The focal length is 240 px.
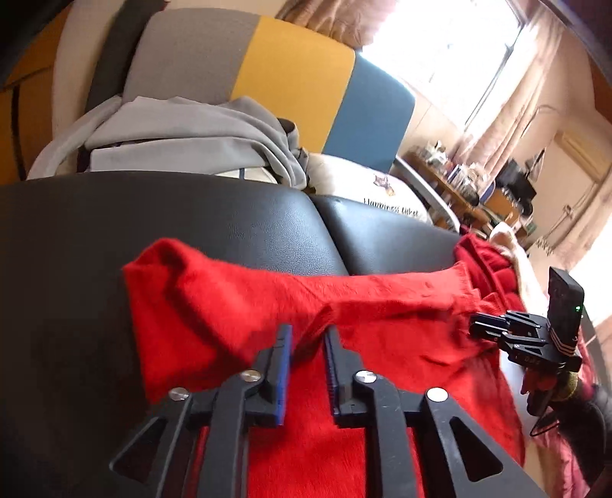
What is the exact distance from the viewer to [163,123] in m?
0.407

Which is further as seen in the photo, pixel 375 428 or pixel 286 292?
pixel 286 292

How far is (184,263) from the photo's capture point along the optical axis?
14.9 cm

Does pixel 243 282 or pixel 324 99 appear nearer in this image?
pixel 243 282

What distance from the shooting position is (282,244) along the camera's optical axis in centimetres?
26.3

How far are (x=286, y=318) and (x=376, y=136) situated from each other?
3.131 feet

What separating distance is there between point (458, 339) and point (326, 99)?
82.9cm

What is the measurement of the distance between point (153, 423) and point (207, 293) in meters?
0.099

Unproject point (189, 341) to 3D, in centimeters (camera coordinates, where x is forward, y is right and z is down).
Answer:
(12.8, -7.1, 4.6)

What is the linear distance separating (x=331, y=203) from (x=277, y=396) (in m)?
0.334

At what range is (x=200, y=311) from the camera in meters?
0.135

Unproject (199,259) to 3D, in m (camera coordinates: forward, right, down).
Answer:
(0.157, -0.075, -0.005)

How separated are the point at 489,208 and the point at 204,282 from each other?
2.280 metres

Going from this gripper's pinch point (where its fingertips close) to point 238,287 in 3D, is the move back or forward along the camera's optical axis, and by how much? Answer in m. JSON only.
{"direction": "forward", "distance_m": 0.032}

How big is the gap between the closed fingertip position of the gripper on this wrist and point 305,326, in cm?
2.8

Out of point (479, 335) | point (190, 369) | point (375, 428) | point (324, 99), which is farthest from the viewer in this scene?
point (324, 99)

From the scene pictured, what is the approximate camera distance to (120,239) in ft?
0.586

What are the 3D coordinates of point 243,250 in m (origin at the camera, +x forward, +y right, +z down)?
(0.236, -0.063, -0.016)

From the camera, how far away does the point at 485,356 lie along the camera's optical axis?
0.241m

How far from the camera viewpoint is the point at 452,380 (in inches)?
7.44

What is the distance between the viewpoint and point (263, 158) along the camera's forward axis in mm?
556

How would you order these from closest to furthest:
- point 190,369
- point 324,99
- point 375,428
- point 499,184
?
point 375,428
point 190,369
point 324,99
point 499,184

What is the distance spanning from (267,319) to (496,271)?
554 millimetres

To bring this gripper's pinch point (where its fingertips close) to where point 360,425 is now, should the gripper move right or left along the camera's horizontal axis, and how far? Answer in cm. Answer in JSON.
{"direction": "right", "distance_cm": 2.0}

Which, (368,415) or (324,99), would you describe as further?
(324,99)

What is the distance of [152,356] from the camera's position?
11.5 cm

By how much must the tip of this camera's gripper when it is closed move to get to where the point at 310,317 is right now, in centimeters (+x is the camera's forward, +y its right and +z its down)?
(3.1, 0.4, 0.1)
